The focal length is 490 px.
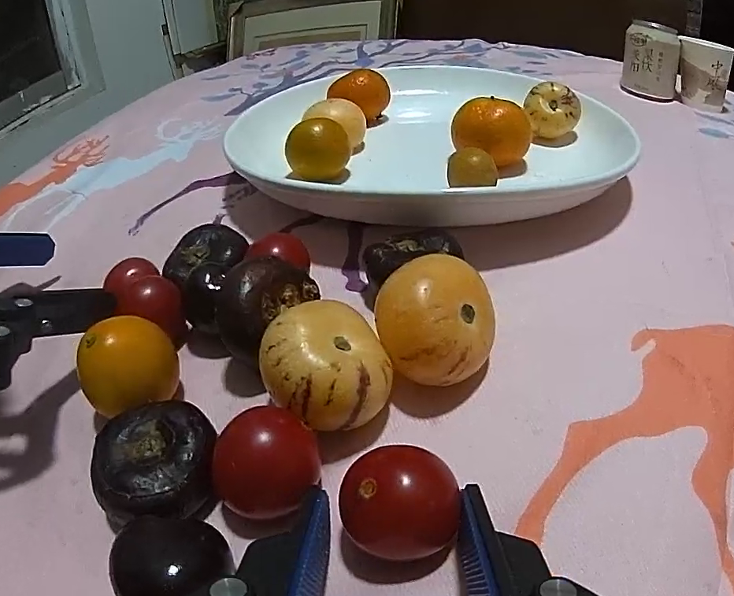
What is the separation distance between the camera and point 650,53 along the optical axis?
420 mm

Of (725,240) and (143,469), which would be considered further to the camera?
(725,240)

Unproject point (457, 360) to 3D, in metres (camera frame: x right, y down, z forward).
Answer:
(0.028, 0.019, 0.144)

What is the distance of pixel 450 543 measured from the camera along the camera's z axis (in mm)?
114

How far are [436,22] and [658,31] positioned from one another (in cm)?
105.5

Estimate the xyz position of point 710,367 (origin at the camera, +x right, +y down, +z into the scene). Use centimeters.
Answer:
(13.1, 2.1, 15.0)

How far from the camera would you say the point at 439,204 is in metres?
0.20

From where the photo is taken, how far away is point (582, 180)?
0.20 metres

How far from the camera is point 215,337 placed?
19.3 centimetres

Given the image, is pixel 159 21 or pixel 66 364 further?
pixel 159 21

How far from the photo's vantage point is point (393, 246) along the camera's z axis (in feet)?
0.64

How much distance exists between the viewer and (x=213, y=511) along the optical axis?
0.425 ft

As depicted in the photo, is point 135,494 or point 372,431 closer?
point 135,494

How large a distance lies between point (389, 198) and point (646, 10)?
4.408 feet

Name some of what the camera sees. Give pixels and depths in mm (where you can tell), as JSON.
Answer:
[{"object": "white oval plate", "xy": [587, 172]}, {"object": "orange", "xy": [128, 365], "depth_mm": 144}, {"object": "red tomato", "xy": [400, 501], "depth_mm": 101}, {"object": "can", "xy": [650, 60], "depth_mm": 425}, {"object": "paper cup", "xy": [707, 74], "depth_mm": 405}]

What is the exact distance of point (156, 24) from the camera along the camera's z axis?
4.461 ft

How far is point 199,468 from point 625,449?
0.13 m

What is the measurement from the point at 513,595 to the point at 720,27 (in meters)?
1.41
